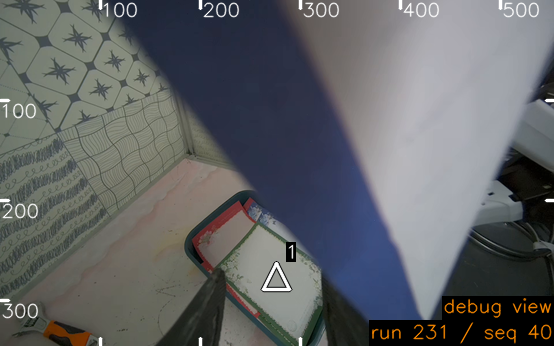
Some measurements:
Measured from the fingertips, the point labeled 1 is 42.0 centimetres away.
